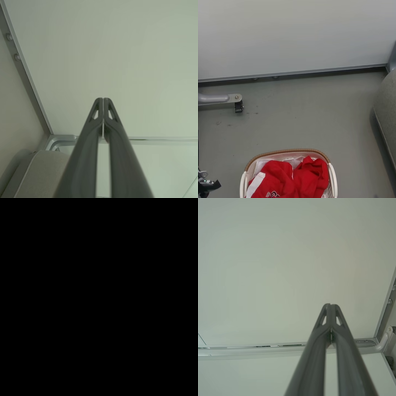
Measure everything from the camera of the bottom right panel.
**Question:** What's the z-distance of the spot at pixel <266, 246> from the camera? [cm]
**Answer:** Looks like 62.8cm.

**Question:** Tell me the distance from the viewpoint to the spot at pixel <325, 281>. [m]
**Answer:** That's 0.686m.

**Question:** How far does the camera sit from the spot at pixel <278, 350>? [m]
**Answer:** It's about 0.864m away.

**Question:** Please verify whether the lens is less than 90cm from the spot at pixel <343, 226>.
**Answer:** Yes.

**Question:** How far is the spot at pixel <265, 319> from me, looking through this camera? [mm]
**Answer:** Looks like 847mm.

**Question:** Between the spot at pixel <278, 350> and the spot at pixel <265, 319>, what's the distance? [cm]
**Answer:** It's about 20.3cm.

